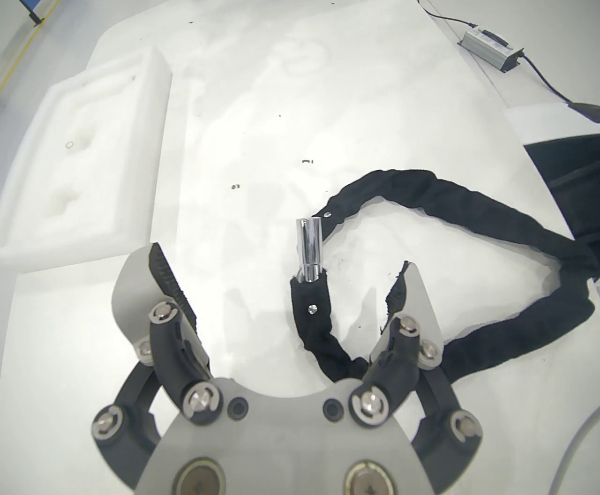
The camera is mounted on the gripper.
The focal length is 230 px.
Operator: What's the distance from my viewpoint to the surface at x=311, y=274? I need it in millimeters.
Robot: 166
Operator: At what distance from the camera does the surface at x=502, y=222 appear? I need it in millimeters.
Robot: 164
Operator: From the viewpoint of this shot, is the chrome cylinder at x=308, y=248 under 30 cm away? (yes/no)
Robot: Yes
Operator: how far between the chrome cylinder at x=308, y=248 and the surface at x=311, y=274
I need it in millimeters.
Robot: 20
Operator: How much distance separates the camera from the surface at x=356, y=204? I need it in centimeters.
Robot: 19.2
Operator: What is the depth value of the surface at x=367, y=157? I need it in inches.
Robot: 8.8
